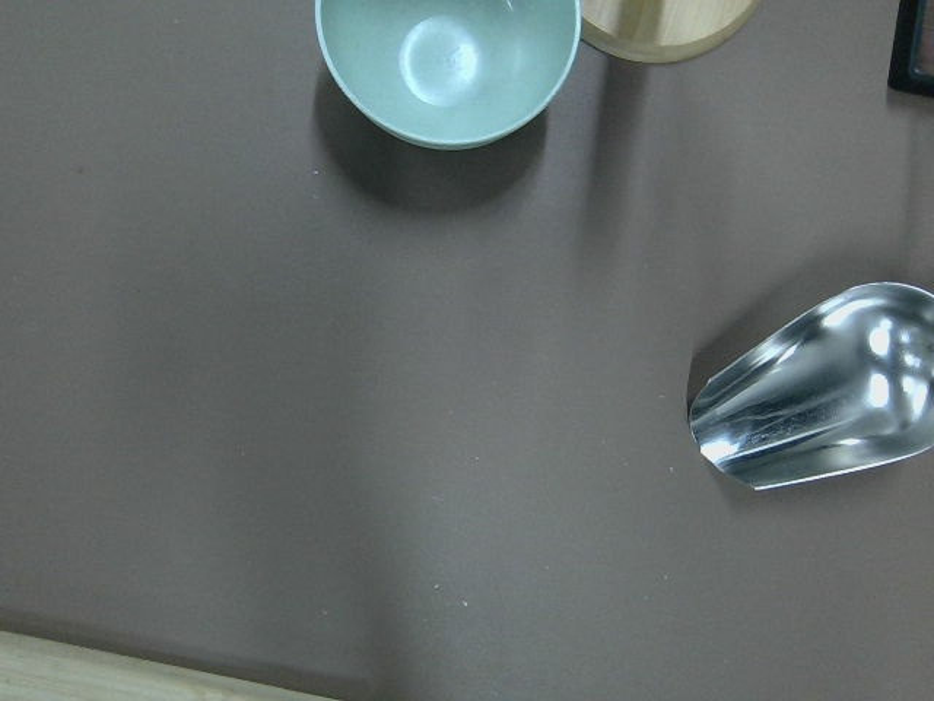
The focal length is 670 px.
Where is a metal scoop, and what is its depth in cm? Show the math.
Pixel: (832, 397)
Endpoints: (802, 316), (836, 473)
Span in the image = √((836 - 802)² + (473 - 316)²) = 161 px
Real span ≈ 9.1 cm
Depth = focal length × real span / span in the image = 670 × 9.1 / 161 = 37.9 cm
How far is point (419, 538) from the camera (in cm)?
38.7
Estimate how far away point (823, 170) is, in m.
0.408
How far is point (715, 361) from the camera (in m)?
0.401
